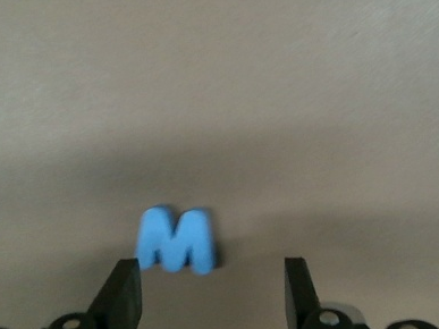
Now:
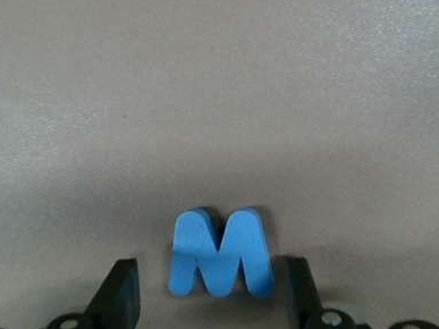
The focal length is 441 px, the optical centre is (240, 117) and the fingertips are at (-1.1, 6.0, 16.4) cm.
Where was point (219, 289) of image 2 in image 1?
[171, 267]
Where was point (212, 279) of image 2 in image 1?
[167, 259]
